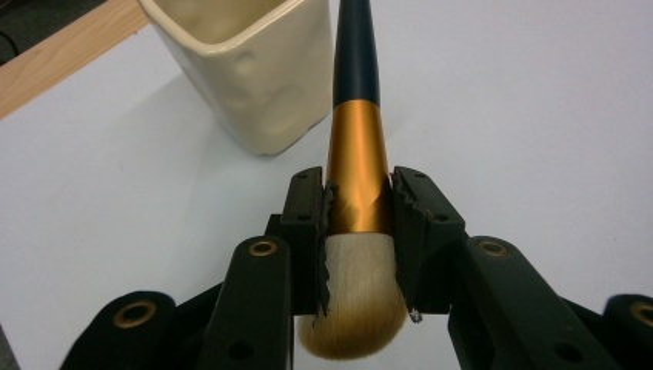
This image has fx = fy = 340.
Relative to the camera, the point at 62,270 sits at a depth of 229 mm.
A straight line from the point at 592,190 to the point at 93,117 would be 382 mm long.
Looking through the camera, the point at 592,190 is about 220 mm away.
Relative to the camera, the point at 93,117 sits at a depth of 279 mm.
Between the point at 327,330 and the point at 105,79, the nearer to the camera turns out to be the point at 327,330.
